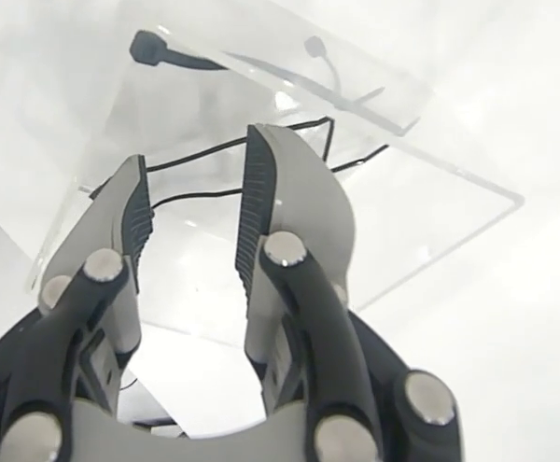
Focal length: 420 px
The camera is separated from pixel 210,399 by 29.5 centimetres.
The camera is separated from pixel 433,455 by 7.3 centimetres.
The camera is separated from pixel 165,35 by 10.3 centimetres.
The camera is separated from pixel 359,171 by 15.4 centimetres.
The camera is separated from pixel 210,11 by 10.0 centimetres.
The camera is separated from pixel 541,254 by 20.5 centimetres.
